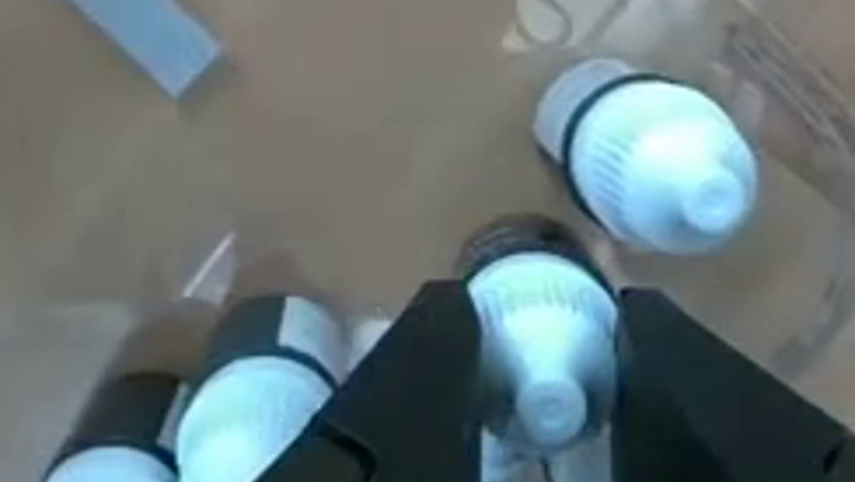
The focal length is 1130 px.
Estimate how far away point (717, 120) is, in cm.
11.5
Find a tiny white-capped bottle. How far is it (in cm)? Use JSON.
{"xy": [643, 141], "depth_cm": 11.4}
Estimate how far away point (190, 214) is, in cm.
15.5
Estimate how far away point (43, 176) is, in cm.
15.2
